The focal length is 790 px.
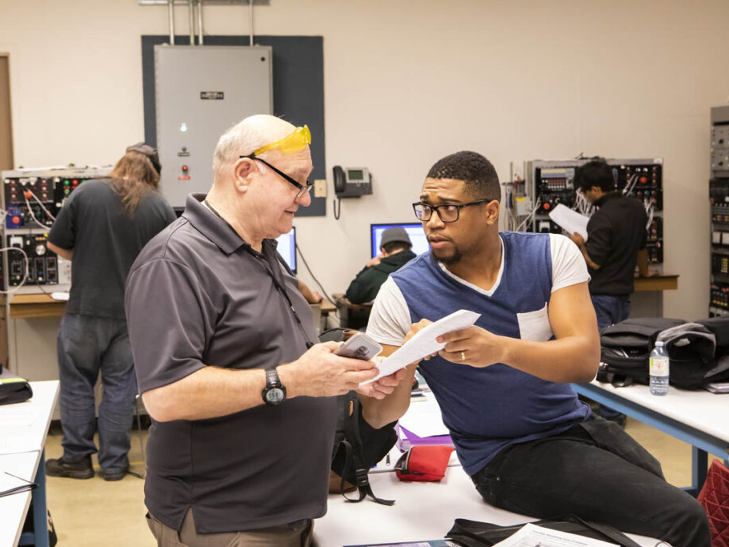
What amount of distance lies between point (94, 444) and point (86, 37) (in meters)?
3.12

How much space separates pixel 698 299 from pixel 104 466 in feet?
17.2

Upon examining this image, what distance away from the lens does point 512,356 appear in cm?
201

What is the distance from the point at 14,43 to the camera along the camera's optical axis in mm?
5885

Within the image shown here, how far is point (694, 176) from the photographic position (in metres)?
7.06

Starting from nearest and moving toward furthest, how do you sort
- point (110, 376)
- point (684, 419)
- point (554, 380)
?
point (554, 380) < point (684, 419) < point (110, 376)

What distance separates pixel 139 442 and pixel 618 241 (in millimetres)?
3644

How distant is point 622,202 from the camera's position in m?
5.57

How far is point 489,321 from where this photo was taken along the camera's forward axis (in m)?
2.25

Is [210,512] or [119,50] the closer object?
[210,512]

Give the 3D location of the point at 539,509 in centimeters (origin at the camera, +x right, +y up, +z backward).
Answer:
(47, -63, -212)

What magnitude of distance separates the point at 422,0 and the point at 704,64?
8.62 feet

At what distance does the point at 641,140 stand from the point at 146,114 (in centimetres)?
422

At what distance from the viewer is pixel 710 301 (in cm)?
704

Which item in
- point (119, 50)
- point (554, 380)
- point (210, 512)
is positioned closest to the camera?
point (210, 512)

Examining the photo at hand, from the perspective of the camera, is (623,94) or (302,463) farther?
(623,94)

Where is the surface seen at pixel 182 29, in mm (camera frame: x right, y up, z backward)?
(-1414, 1900, -6088)

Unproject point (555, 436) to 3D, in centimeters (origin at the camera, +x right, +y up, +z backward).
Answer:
(54, -46, -223)

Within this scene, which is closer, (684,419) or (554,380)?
(554,380)

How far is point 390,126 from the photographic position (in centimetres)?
650

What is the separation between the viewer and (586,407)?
7.64ft

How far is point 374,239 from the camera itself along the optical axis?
20.7 ft

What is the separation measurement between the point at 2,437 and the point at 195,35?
14.0ft
